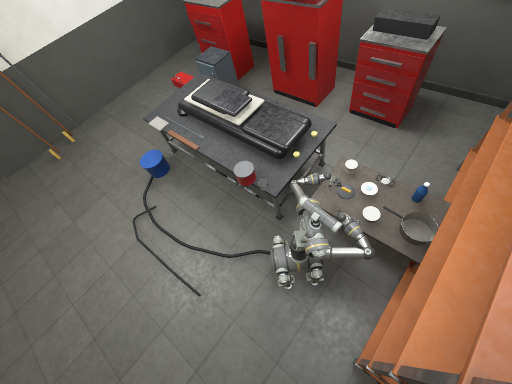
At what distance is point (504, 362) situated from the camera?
662 mm

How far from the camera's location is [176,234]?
3498mm

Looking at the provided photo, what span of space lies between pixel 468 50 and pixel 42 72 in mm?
6935

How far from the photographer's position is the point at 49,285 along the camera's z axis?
343.3 centimetres

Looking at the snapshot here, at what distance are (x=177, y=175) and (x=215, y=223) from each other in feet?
3.886

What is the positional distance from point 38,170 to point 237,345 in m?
5.001

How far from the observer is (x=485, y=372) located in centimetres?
65.9

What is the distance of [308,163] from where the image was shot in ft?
12.262

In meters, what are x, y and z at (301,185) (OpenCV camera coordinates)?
(0.426, -0.061, 2.331)

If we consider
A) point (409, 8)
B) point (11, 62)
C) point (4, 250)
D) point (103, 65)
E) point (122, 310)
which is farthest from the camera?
point (103, 65)

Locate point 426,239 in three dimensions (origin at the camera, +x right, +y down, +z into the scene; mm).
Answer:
(1490, 415, 2174)

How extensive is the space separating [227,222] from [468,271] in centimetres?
261.5

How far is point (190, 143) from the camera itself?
3.249m

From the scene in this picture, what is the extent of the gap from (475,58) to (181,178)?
4.611 meters

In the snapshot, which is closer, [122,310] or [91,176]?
[122,310]

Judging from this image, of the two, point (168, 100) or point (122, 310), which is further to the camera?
point (168, 100)

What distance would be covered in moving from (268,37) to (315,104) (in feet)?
4.263

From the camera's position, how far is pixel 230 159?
3014 mm

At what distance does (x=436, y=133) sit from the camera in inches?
142.05

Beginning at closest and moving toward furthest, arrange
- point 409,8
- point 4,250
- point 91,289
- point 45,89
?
point 91,289
point 409,8
point 4,250
point 45,89

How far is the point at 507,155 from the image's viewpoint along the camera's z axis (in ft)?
5.403

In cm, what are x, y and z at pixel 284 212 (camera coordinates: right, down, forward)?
(38.7, 27.8, 337.5)

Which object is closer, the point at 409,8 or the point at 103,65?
the point at 409,8
